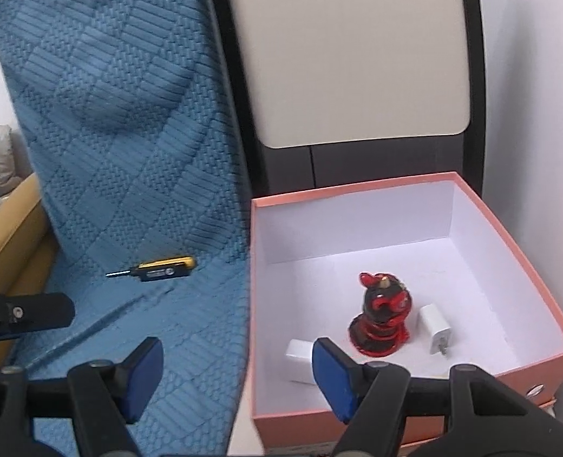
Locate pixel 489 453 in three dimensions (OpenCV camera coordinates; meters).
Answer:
(0.038, 0.038, 0.055)

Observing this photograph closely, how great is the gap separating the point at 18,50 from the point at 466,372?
612 millimetres

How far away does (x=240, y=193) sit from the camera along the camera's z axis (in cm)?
54.2

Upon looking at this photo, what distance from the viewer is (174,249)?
0.584 meters

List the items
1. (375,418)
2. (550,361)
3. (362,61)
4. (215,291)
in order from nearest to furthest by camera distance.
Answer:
(375,418) < (550,361) < (362,61) < (215,291)

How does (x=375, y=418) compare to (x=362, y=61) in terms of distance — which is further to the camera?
(x=362, y=61)

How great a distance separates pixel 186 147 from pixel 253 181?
0.100 m

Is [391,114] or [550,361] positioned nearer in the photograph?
[550,361]

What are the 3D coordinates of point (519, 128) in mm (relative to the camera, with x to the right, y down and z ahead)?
(393, -170, 562)

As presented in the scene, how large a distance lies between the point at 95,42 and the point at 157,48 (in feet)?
0.298

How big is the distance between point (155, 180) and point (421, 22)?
15.67 inches

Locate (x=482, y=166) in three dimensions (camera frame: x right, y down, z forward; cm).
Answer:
(27.4, -8.8, 49.7)

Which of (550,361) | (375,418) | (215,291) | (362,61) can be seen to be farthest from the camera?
(215,291)

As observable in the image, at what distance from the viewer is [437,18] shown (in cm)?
35.8

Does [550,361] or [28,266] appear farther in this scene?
[28,266]

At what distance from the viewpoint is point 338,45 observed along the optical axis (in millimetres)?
389

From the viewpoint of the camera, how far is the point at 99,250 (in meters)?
0.583

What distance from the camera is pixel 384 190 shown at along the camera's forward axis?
0.505m

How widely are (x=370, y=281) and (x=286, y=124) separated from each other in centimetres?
19.7

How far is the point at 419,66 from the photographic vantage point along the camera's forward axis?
15.34 inches

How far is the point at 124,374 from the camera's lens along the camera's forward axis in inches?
3.47

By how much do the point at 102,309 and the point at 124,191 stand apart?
0.632 feet

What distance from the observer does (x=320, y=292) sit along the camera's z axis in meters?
0.516
